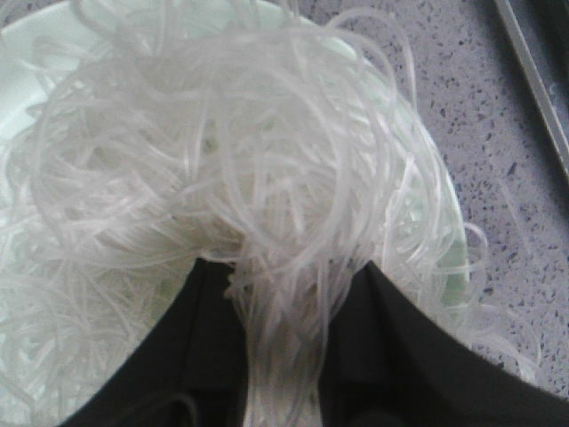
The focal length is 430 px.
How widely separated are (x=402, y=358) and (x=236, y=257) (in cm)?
4.5

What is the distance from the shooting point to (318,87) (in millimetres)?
124

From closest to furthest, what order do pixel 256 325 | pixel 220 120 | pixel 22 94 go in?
1. pixel 256 325
2. pixel 220 120
3. pixel 22 94

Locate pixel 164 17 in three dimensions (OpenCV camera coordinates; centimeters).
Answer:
(-3.8, -5.6, 13.9)

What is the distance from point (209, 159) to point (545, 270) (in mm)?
146

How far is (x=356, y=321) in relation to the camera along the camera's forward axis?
9.0 cm

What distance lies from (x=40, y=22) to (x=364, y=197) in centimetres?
11.4

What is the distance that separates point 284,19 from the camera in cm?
13.7

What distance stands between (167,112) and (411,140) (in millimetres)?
78

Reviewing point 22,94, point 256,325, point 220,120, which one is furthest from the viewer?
point 22,94

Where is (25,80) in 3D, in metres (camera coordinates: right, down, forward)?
(-0.083, -0.036, 0.141)

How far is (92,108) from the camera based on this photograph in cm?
12.9

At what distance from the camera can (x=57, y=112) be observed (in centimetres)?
13.2

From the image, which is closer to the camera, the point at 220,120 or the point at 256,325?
the point at 256,325

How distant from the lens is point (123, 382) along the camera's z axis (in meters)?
0.071

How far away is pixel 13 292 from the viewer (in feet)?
0.448

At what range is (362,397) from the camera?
0.078 meters

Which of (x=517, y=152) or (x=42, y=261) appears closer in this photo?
(x=42, y=261)

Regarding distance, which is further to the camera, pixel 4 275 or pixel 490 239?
pixel 490 239

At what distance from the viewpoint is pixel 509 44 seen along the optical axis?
0.586 ft

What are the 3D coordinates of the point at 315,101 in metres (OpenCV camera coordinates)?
(0.008, -0.026, 0.121)

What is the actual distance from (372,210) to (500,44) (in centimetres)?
10.9

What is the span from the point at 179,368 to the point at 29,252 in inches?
3.39
